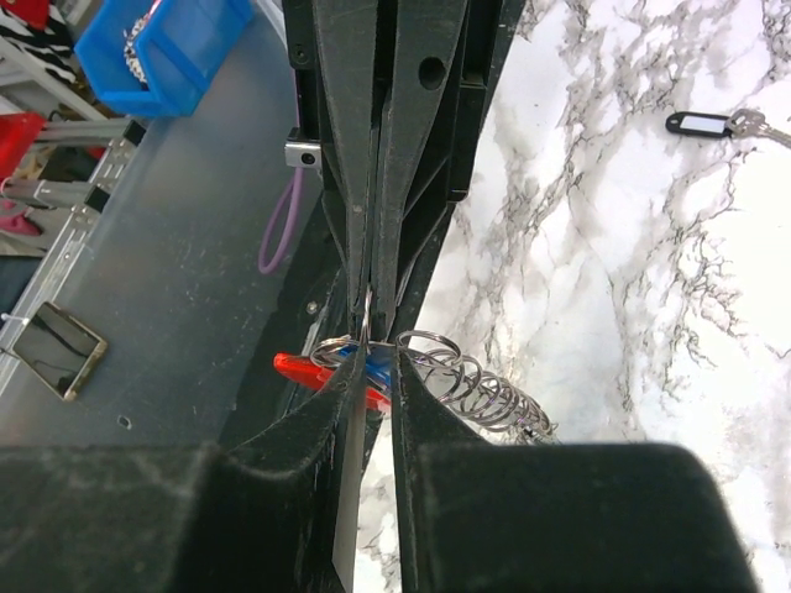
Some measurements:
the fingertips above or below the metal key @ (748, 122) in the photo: below
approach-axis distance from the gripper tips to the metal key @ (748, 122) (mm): 252
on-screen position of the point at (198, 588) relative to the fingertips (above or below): below
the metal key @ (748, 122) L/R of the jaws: right
